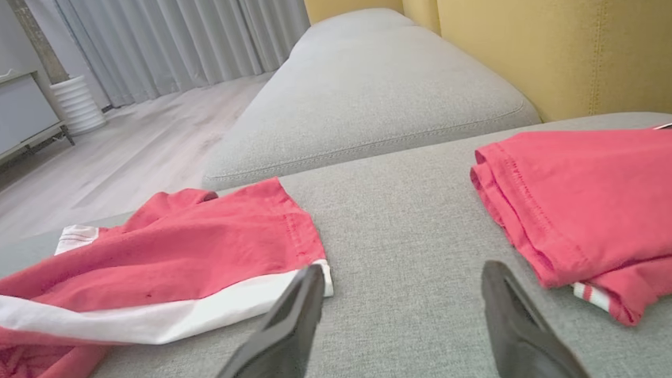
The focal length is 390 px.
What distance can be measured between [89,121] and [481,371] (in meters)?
3.60

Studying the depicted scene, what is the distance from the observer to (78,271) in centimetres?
26.5

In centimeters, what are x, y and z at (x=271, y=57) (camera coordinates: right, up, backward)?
(-53.6, 112.4, -369.5)

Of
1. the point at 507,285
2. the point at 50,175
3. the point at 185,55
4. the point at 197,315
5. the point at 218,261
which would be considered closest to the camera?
the point at 507,285

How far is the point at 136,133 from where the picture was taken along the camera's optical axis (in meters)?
2.75

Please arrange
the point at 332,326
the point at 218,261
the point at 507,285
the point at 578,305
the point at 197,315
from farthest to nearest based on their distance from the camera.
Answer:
the point at 218,261
the point at 197,315
the point at 332,326
the point at 578,305
the point at 507,285

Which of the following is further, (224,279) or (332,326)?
(224,279)

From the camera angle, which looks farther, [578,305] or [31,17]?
[31,17]

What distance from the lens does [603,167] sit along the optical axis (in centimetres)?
22.3

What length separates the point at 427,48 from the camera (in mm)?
960

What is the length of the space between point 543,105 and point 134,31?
150.19 inches

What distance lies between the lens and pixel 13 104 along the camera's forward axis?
2.56 meters

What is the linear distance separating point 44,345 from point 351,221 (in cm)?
19.3

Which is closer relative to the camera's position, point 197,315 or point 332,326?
point 332,326

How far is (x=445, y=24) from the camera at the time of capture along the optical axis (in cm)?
135.6

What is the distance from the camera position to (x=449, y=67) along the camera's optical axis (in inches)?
29.22

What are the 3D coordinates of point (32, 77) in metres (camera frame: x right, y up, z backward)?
(-1.848, 0.673, -2.753)

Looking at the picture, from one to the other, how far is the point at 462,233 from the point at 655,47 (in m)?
0.42

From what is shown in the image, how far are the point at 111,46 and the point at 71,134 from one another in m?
0.98

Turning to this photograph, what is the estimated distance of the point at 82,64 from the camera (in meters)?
3.68

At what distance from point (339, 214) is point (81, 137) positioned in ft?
10.99

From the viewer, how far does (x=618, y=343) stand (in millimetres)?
151

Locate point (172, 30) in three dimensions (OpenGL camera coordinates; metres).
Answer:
(-1.325, 1.290, -3.642)
